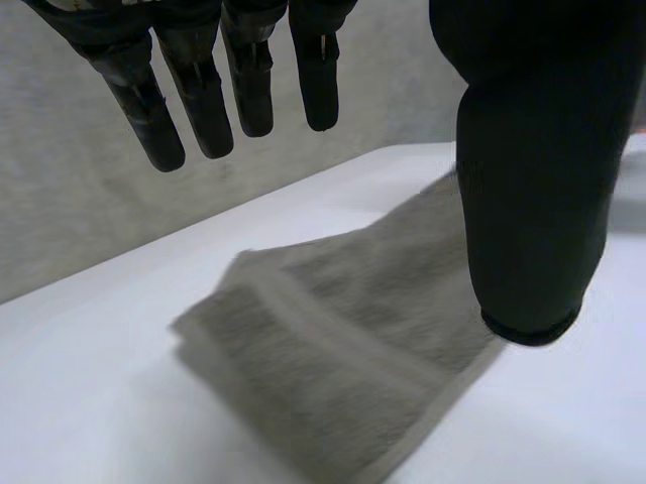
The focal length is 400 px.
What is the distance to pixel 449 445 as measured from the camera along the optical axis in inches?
7.69

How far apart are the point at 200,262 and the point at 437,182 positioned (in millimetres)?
360

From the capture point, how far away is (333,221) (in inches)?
20.94

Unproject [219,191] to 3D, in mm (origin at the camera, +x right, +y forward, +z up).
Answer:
(-199, 753, 103)

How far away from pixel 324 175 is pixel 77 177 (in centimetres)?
44.8

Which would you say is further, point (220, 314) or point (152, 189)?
point (152, 189)

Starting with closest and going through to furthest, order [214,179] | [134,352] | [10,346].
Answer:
[134,352] → [10,346] → [214,179]

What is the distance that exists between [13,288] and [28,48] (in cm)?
34.2

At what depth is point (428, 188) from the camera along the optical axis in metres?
0.58

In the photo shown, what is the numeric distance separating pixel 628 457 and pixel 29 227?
0.71 metres

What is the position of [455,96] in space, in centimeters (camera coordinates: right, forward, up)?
(38.8, 116.3, 44.0)

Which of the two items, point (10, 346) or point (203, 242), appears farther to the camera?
point (203, 242)

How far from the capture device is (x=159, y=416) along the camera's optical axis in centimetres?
25.4

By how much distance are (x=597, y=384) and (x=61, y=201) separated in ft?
2.24

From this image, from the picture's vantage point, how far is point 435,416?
0.21m

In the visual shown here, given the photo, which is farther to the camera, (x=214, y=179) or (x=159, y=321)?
(x=214, y=179)

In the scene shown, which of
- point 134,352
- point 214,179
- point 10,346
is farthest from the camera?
point 214,179

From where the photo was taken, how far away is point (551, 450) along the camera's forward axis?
182 millimetres

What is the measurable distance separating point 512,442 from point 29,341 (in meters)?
0.46

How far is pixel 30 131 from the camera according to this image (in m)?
0.56

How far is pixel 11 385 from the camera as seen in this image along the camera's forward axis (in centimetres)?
33.6

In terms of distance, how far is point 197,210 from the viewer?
732 millimetres

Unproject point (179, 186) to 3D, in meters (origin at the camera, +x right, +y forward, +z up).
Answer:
(-0.258, 0.704, 0.106)
